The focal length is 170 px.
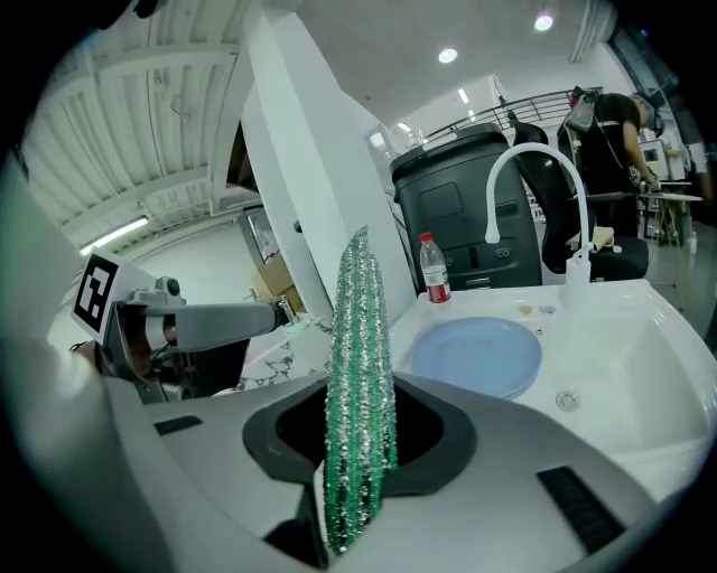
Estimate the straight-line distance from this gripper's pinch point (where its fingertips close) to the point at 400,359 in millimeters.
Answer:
286

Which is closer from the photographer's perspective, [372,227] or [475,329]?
[475,329]

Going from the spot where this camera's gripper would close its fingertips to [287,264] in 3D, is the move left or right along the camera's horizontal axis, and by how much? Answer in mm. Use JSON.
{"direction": "left", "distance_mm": 589}

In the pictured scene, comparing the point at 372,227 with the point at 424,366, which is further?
the point at 372,227

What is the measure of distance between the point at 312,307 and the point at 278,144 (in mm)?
1126

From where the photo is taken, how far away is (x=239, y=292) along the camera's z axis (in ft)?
9.917

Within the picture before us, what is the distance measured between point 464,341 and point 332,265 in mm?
421

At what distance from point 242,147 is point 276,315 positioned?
101.09 inches

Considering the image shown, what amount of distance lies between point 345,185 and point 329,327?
546 millimetres

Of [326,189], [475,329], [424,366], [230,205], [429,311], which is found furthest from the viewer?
[230,205]

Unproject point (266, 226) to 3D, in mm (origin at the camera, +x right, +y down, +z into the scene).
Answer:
(-1207, -774, 1907)

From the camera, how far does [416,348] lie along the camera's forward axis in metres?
0.355

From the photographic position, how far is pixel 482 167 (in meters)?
0.466

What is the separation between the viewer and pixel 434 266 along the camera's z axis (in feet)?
1.373

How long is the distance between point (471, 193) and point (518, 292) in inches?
16.02

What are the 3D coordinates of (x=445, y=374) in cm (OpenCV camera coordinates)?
(15.9, 16.5, 28.0)

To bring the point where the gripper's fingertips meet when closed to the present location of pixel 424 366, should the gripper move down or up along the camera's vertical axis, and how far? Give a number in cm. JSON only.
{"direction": "down", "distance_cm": 10.5}

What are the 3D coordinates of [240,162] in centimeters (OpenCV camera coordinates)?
(-165.4, -170.9, 169.9)

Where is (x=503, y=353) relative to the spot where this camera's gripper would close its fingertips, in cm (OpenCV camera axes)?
(28.6, 7.6, 15.5)

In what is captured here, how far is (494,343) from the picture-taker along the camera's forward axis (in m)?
0.296

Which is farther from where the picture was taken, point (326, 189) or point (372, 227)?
point (372, 227)

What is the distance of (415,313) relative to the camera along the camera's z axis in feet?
1.605

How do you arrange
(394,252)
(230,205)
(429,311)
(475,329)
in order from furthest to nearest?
(230,205) > (394,252) > (429,311) > (475,329)

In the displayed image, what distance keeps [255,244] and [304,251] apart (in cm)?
104.1

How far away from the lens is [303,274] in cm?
130.0

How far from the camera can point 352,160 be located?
44.9 centimetres

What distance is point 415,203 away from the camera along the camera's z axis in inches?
26.14
